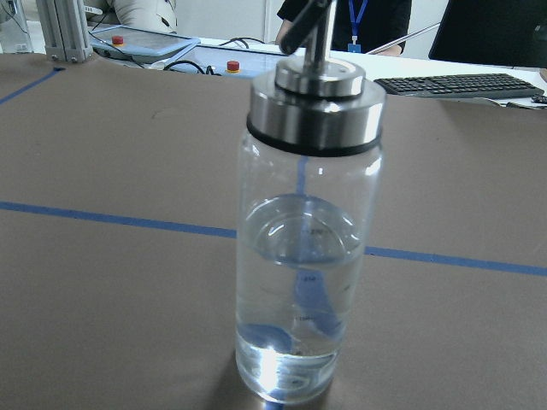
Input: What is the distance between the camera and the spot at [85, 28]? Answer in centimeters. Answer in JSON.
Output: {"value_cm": 62.7}
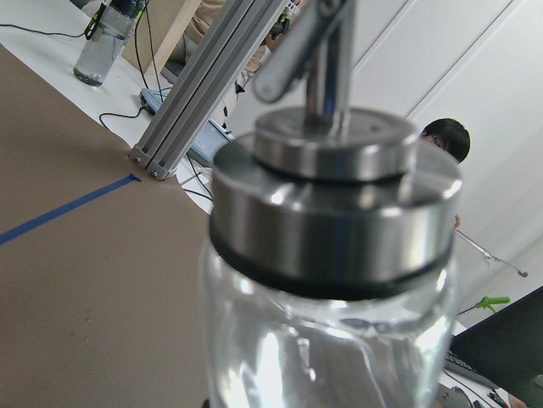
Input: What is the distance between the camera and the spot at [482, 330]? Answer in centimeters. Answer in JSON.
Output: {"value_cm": 70.8}
